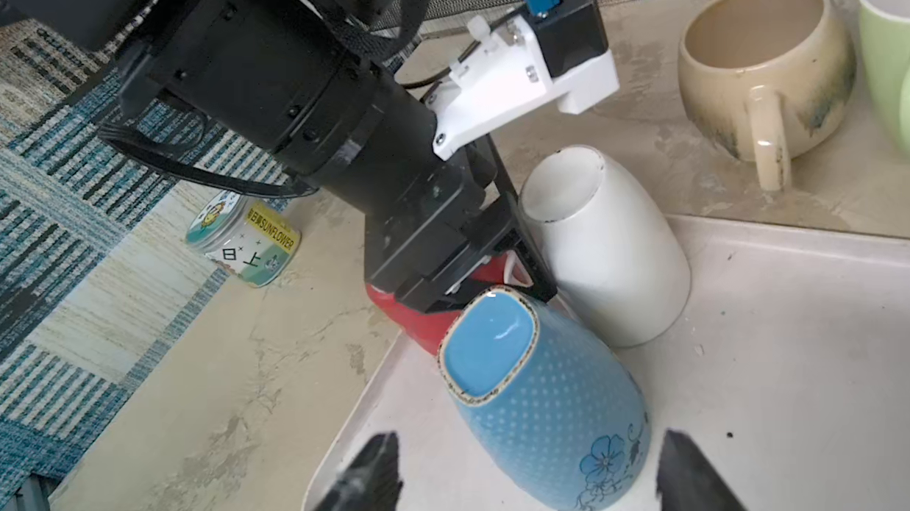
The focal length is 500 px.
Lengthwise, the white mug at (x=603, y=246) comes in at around 4.7 inches.
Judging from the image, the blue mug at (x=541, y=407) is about 4.7 inches long.
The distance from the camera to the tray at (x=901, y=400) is 8.9 inches.
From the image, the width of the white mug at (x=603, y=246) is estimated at 2.8 inches.
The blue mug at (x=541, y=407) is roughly 2.9 inches across.
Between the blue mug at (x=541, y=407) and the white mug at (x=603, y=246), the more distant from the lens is the white mug.
